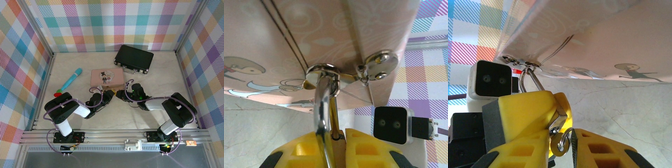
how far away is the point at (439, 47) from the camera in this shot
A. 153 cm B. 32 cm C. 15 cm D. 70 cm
D
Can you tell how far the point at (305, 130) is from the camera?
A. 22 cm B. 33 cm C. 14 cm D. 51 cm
A
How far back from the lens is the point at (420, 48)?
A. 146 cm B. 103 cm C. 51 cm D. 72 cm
D
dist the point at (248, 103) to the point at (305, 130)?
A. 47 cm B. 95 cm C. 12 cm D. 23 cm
C
